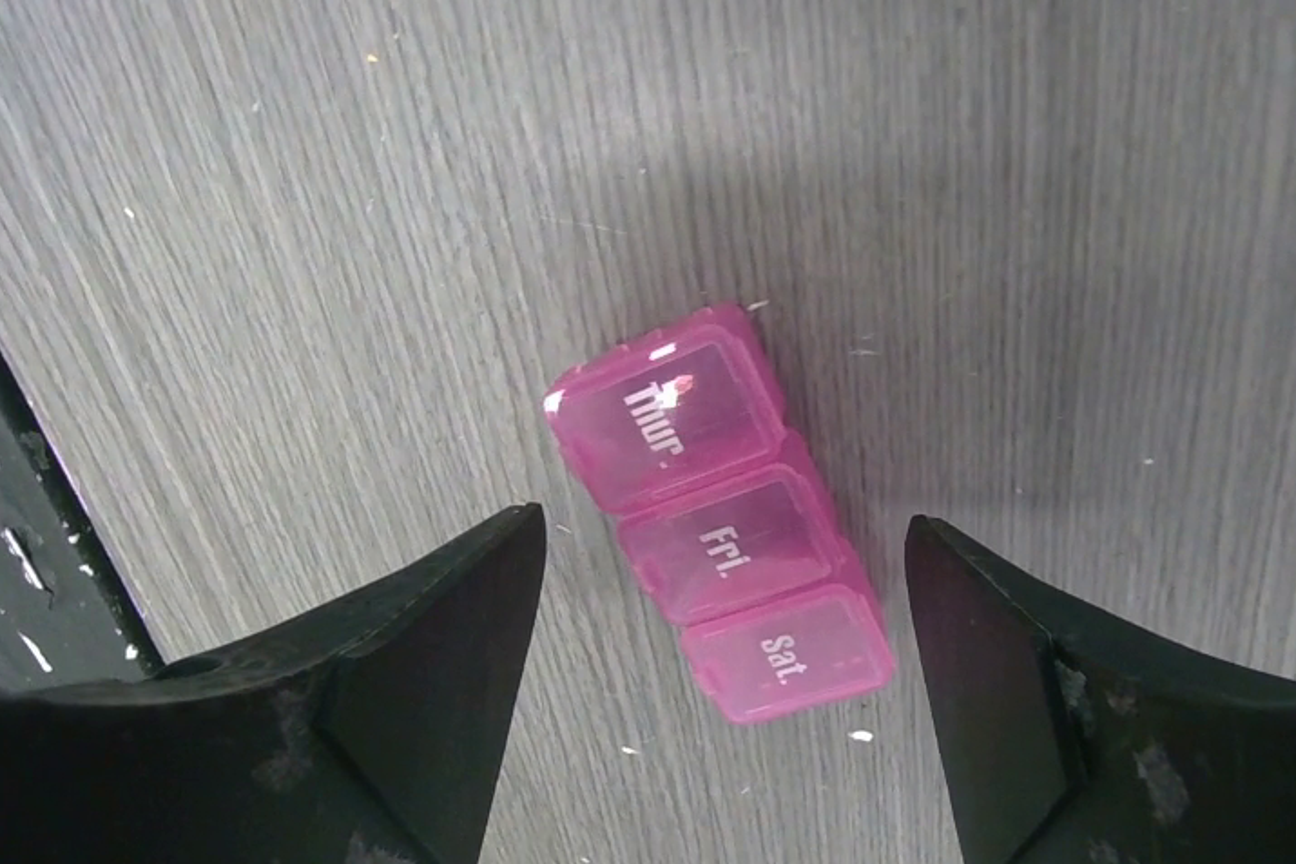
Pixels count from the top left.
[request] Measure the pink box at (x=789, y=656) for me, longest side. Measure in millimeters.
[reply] 41
